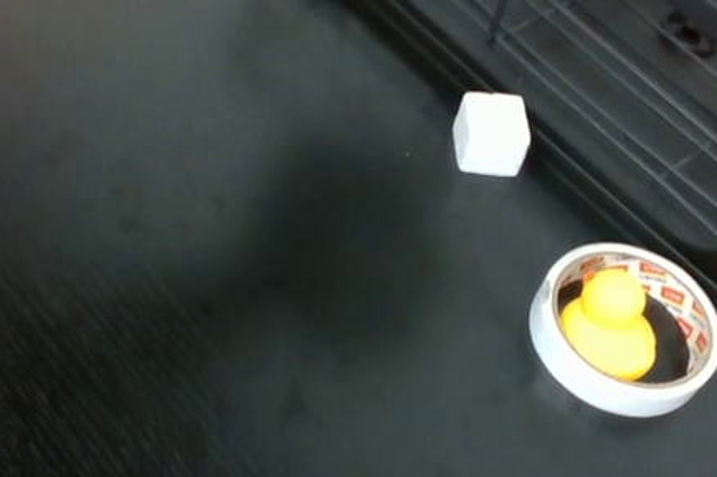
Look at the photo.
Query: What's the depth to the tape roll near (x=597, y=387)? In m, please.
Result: ~0.50 m.
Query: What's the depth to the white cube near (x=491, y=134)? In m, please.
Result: ~0.55 m.
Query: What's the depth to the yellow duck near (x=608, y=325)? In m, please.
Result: ~0.50 m.
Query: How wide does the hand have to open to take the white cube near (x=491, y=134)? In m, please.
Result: ~0.04 m.
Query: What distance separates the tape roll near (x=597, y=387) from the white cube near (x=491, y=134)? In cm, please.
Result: ~16 cm.
